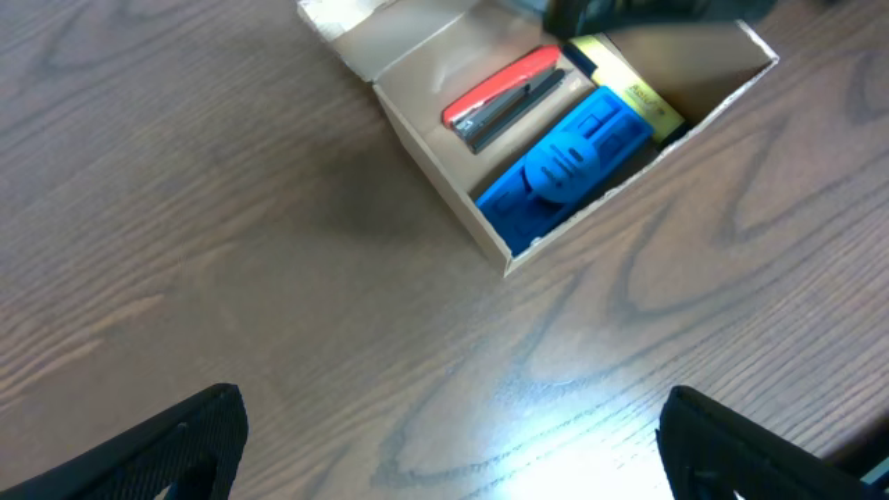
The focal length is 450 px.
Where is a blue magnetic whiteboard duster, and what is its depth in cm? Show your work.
Pixel: (535, 195)
Edges: (538, 143), (585, 194)
Apparent size = √((585 - 538)² + (194 - 143)²) = 69 px
True size ≈ 5.0 cm
Depth = focal length × true size / apparent size = 450 × 5.0 / 69 = 32.6 cm
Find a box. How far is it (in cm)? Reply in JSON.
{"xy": [424, 47], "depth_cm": 30.6}
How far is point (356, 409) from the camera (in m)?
0.334
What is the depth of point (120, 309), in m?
0.364
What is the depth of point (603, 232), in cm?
33.9
